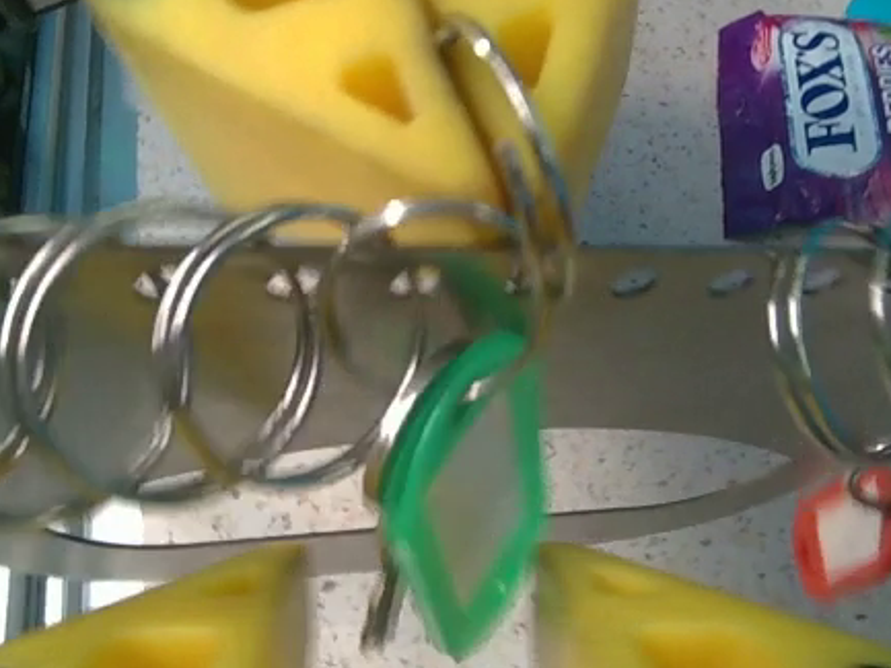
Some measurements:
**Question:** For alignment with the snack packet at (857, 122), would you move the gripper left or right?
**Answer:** Right

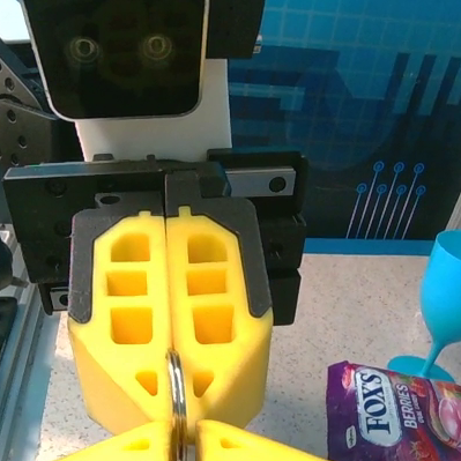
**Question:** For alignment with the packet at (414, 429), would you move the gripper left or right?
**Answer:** Right

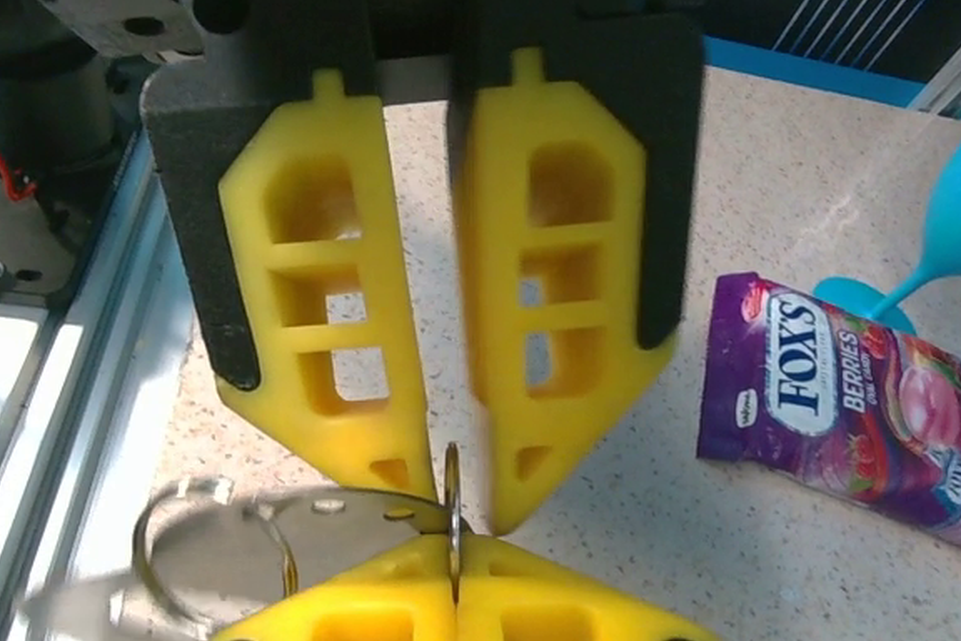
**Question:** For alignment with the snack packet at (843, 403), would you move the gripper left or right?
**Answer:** Right

